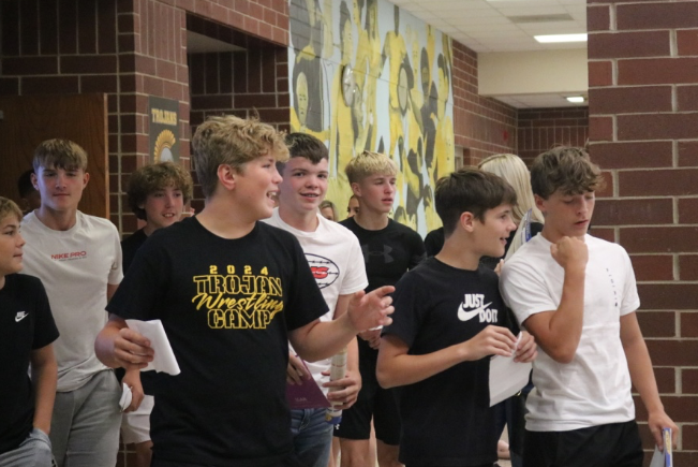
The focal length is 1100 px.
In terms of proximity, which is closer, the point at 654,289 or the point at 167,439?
the point at 167,439

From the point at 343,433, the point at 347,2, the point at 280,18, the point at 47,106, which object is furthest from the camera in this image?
the point at 347,2

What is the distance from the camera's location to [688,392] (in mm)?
4696

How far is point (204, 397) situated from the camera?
106 inches

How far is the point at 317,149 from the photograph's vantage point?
402cm

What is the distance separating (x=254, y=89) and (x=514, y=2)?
4.12m

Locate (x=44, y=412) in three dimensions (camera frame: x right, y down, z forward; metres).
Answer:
(-1.04, 0.61, 3.76)

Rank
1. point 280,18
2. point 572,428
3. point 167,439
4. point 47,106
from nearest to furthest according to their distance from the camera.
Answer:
point 167,439 → point 572,428 → point 47,106 → point 280,18

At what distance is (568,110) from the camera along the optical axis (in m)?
19.1

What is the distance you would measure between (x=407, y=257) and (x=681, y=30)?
5.09ft

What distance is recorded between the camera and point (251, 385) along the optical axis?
2.73 m

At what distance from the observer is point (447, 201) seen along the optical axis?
3.44 m

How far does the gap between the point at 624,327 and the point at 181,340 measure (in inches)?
61.1

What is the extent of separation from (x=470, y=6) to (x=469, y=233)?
350 inches

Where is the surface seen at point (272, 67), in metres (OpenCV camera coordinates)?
(-0.59, -1.30, 8.58)

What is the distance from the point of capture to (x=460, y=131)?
47.6 ft

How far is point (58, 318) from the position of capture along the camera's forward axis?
4.35 metres

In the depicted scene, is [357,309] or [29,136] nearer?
[357,309]

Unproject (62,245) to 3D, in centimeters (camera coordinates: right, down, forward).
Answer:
(-115, 5, 441)

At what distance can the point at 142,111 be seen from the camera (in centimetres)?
623

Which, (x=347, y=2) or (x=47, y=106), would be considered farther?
(x=347, y=2)

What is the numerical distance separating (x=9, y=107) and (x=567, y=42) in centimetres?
983

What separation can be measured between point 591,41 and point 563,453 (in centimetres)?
215
